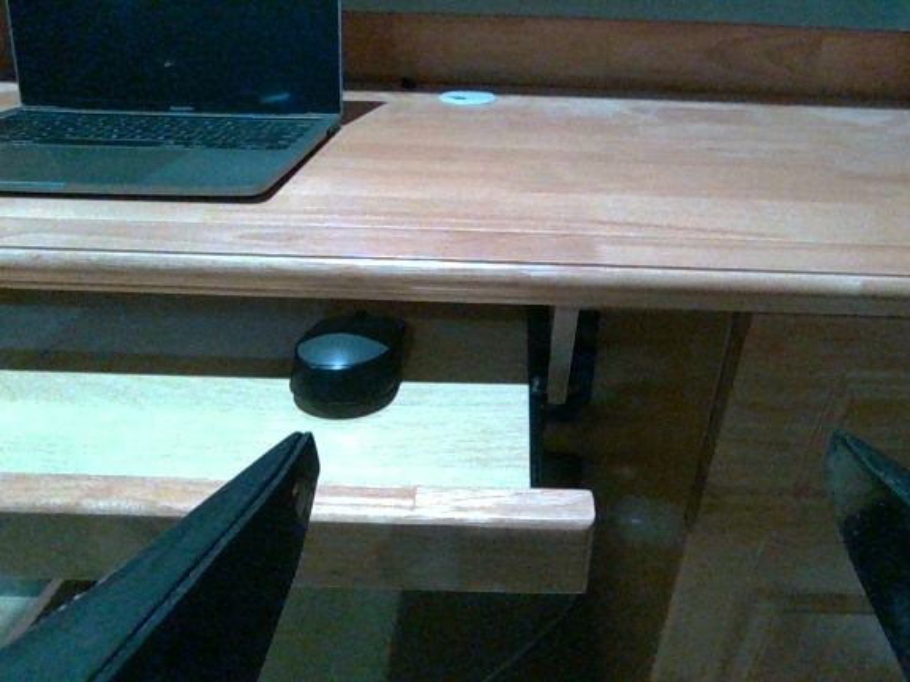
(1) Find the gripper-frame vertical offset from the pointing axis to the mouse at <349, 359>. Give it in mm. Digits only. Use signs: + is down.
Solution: 122
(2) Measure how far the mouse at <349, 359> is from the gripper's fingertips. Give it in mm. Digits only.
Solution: 254
